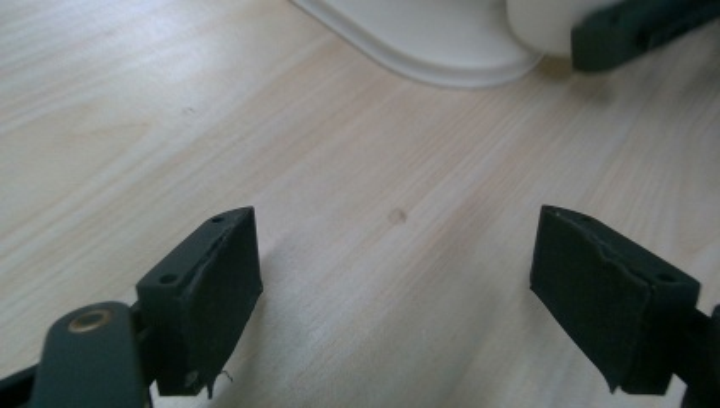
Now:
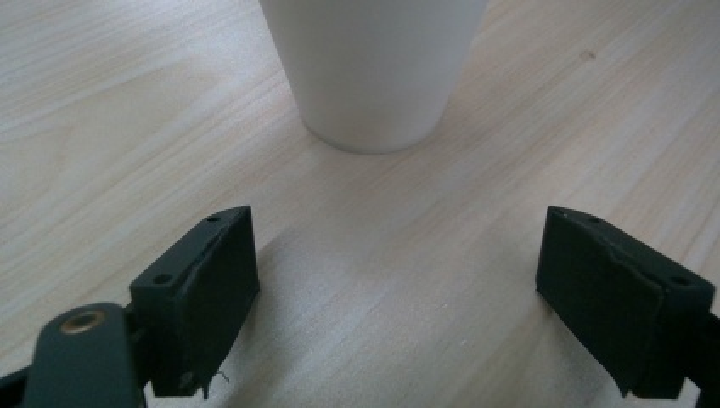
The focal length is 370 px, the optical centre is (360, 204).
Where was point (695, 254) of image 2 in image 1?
out of view
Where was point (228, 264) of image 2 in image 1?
on the gripper
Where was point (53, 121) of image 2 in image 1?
out of view
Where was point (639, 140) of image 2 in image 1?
[439, 349]
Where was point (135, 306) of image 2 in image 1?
on the gripper
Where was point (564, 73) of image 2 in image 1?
[366, 245]
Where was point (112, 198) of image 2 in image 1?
out of view
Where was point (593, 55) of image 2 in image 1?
[406, 212]
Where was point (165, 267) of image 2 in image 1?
on the gripper
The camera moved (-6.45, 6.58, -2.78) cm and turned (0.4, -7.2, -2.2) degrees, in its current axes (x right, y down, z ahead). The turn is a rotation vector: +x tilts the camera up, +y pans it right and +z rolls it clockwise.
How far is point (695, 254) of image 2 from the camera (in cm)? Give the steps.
In image 1: out of view, so can't triangulate
Depth ≈ 10.8 cm
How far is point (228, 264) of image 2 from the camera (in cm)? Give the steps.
In image 1: it moves with the camera, so can't triangulate
Depth ≈ 7.6 cm
